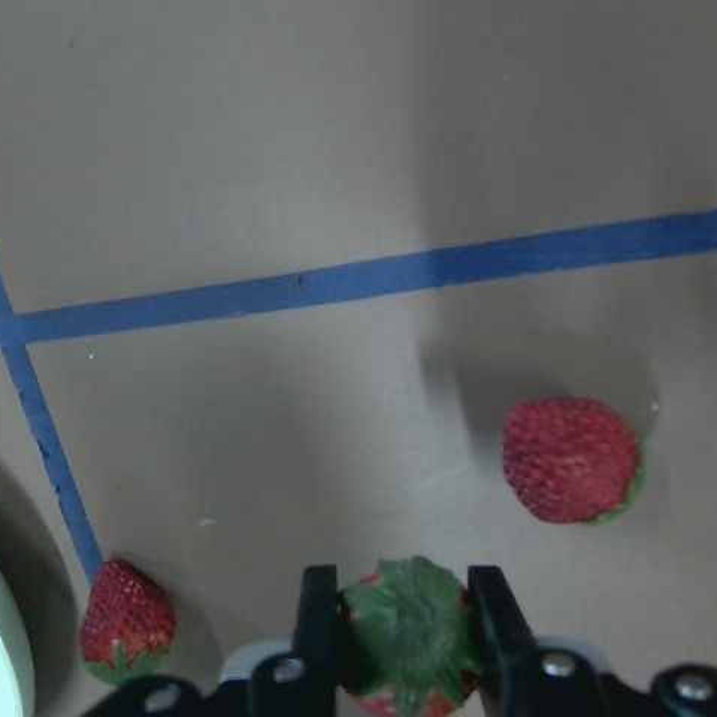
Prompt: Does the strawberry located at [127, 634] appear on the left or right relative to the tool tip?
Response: left

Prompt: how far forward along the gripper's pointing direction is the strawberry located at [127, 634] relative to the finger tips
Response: 54 millimeters

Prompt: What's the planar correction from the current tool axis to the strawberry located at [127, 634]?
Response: 83 millimeters left and 34 millimeters down

